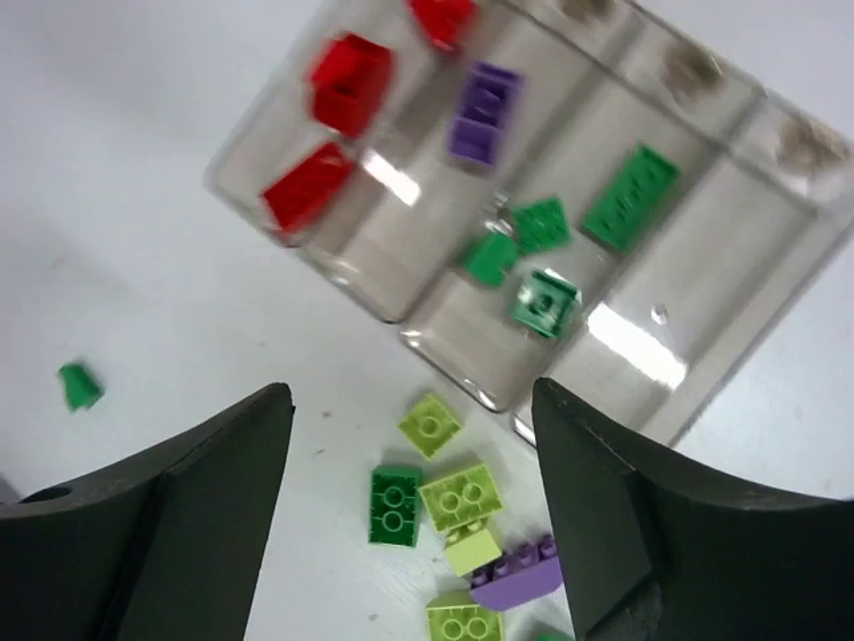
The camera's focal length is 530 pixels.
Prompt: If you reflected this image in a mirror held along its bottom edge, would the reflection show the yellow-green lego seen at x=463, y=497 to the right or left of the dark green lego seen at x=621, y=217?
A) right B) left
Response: B)

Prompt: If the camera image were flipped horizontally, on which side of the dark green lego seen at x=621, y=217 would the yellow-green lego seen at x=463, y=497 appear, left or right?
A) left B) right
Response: B)

